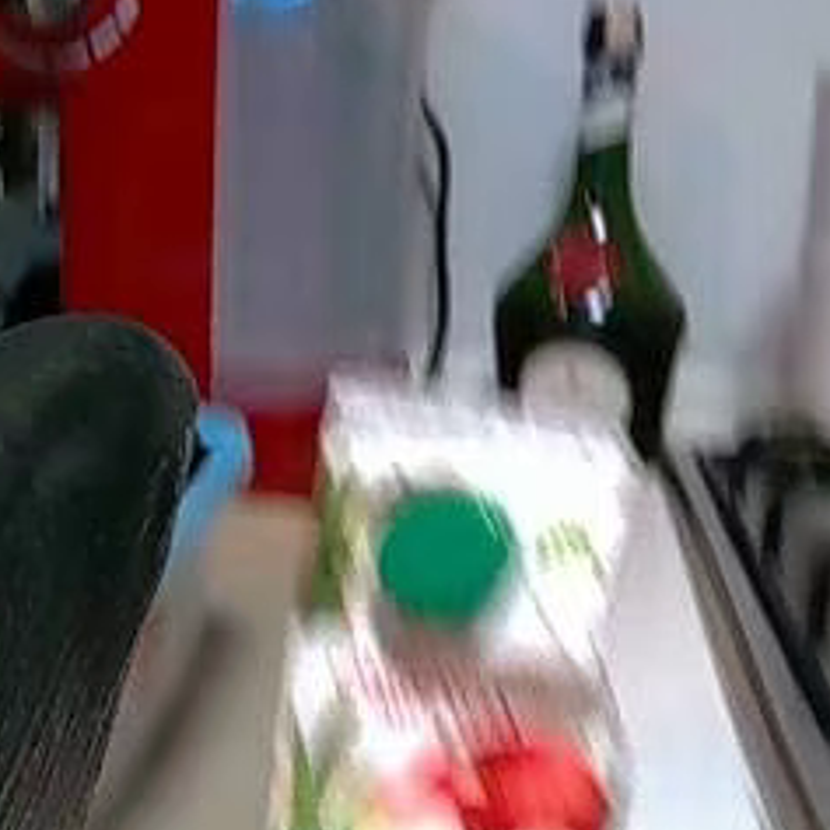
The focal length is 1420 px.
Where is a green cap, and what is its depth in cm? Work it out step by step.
Pixel: (446, 541)
Opposite edges: (423, 623), (467, 490)
Size in the image = sqrt((467 - 423)^2 + (623 - 490)^2) = 140 px
Physical size: about 2.9 cm
Distance from the camera = focal length * physical size / size in the image = 1420 * 2.9 / 140 = 29.4 cm
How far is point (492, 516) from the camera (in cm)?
29.8
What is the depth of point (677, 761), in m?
0.420
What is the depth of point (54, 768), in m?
0.076
